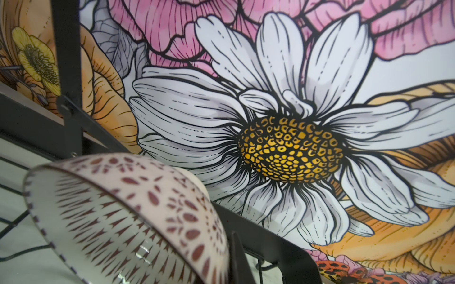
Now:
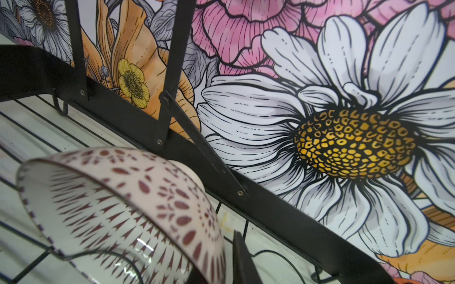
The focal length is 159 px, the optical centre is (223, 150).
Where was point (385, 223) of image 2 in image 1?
[318, 220]
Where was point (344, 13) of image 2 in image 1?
[282, 10]
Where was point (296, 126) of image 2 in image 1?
[239, 130]
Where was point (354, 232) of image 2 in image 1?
[293, 228]
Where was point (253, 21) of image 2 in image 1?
[183, 3]
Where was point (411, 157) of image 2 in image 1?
[339, 166]
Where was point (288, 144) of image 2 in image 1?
[232, 148]
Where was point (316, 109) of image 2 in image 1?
[257, 115]
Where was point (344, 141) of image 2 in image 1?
[284, 148]
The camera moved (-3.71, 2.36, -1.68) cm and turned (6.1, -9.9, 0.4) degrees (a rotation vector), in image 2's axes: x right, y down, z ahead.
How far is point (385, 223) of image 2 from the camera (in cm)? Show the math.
Same point in image 1: (318, 220)
Lens distortion: small, but non-square pixels can throw off triangulation
Depth by eye ~ 19.3 cm
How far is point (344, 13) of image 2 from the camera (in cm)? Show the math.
Same point in image 1: (282, 10)
Lens distortion: small, but non-square pixels can throw off triangulation
Depth by eye ~ 12.7 cm
